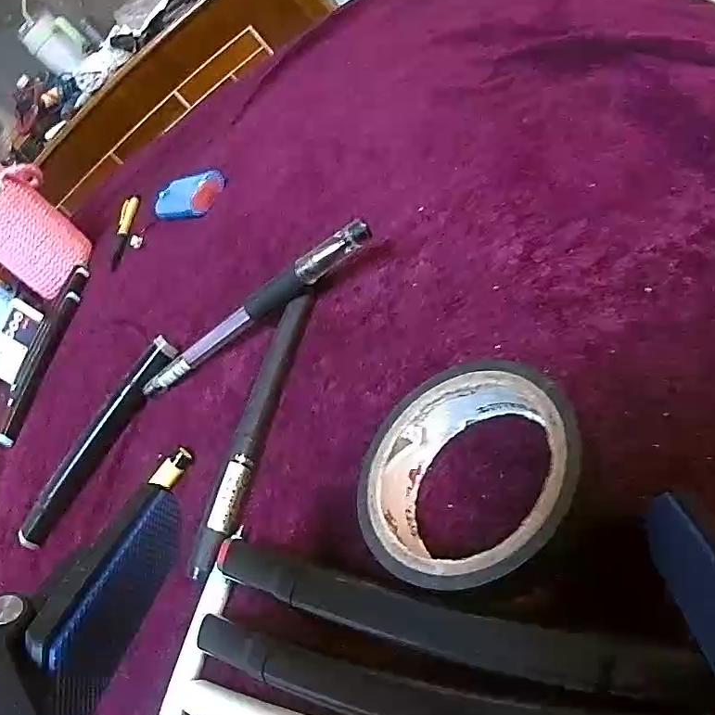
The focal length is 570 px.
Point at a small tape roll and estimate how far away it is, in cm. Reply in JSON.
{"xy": [476, 392], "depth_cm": 14.7}
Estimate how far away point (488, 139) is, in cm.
24.2
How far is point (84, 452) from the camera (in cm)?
25.9
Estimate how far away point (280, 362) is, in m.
0.218
